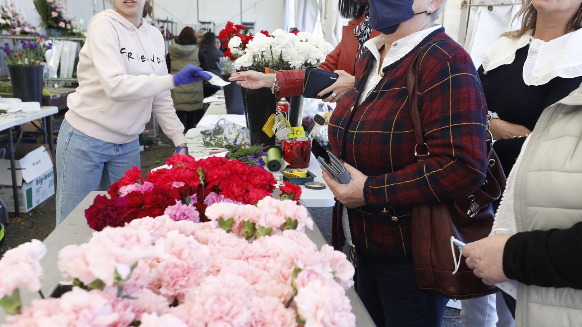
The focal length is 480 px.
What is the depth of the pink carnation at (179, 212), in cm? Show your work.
Opposite edges: (164, 211), (199, 213)
Physical span ≈ 8.3 cm
Span in pixels = sqrt((199 - 164)^2 + (213 - 211)^2) = 35 px
Distance from the camera = focal length * physical span / span in pixels = 480 * 8.3 / 35 = 113.8 cm
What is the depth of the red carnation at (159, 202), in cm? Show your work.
Opposite edges: (144, 199), (179, 199)
Physical span ≈ 8.8 cm
Span in pixels = 179 - 144 = 35 px
Distance from the camera = focal length * physical span / span in pixels = 480 * 8.8 / 35 = 120.7 cm
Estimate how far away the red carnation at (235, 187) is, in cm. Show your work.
Opposite edges: (221, 180), (255, 201)
Physical span ≈ 10.4 cm
Span in pixels = sqrt((255 - 221)^2 + (201 - 180)^2) = 40 px
Distance from the camera = focal length * physical span / span in pixels = 480 * 10.4 / 40 = 124.8 cm
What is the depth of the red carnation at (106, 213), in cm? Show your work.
Opposite edges: (84, 213), (128, 213)
Physical span ≈ 10.3 cm
Span in pixels = 128 - 84 = 44 px
Distance from the camera = focal length * physical span / span in pixels = 480 * 10.3 / 44 = 112.4 cm
